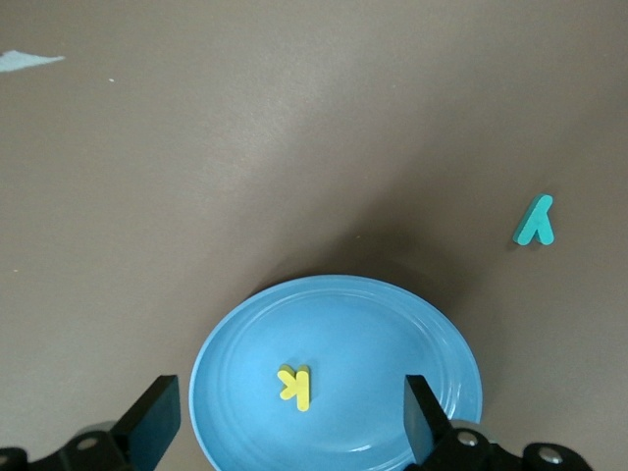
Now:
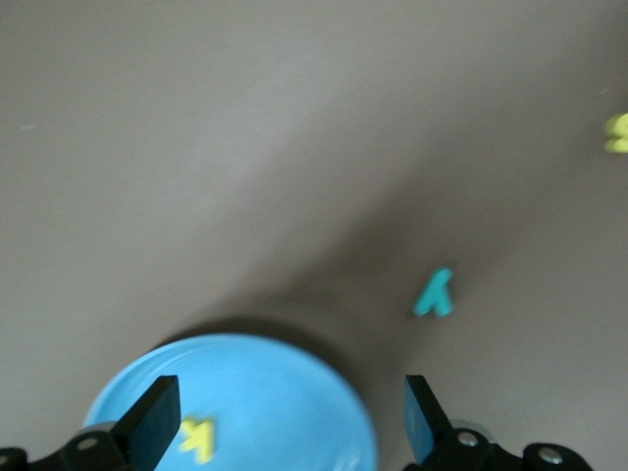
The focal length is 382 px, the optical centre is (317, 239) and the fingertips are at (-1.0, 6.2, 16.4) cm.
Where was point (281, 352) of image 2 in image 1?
[375, 291]
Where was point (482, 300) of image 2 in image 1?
[589, 225]
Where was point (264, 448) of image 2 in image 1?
[363, 393]
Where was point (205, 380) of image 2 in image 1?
[299, 328]
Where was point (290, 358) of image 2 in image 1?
[386, 296]
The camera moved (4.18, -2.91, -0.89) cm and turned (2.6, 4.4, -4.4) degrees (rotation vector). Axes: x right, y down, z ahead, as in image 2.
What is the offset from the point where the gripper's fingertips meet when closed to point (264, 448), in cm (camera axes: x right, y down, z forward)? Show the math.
In image 1: (363, 393)
Lens distortion: small
With the camera's turn undone = (363, 393) rotated by (-2.6, -4.4, 4.4) degrees = (321, 415)
Disparity in x = 321 − 264 = 57 px
Pixels from centre = 321 − 317 = 4 px
Depth = (focal length × move right − pixels from centre × move ahead) / disparity = (382 × 4.18 − 4 × (-0.89)) / 57 = (1596.76 − (-3.56)) / 57 = 1600.32 / 57 = 28.1 cm
Right of the camera ≈ -3.9 cm
Down from the camera ≈ 15.6 cm
From the fingertips = (right, down, depth) − fingertips = (-3.9, 15.6, 28.1) − (-1.0, 6.2, 16.4) = (-2.9, 9.4, 11.7) cm
Between the fingers? no
